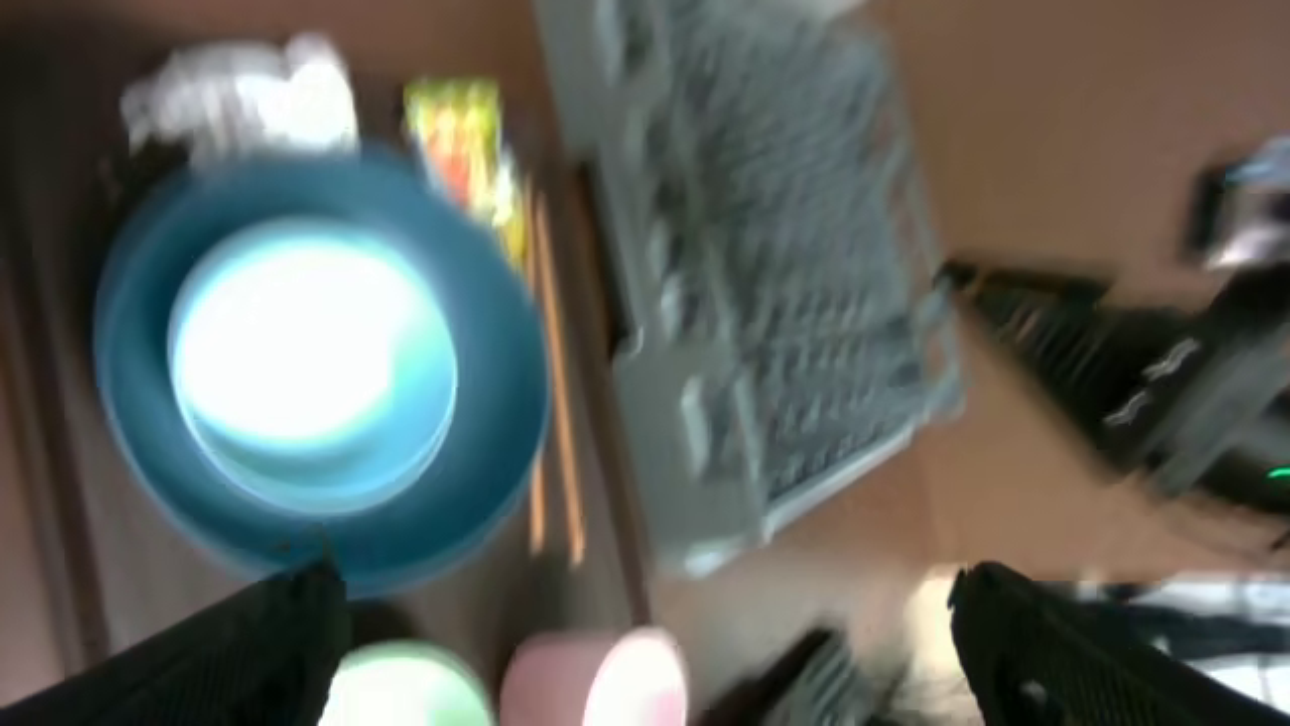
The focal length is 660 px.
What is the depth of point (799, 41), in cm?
70.6
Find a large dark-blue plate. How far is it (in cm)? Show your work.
Position in the image: (396, 543)
Edge pixels: (100, 387), (545, 367)
Size in the image = √((545 - 100)² + (387 - 367)²) = 445 px
Actual size ≈ 19.6 cm
Depth = focal length · actual size / size in the image = 660 · 19.6 / 445 = 29.1 cm
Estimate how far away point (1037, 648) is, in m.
0.07
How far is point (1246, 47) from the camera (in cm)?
66.1
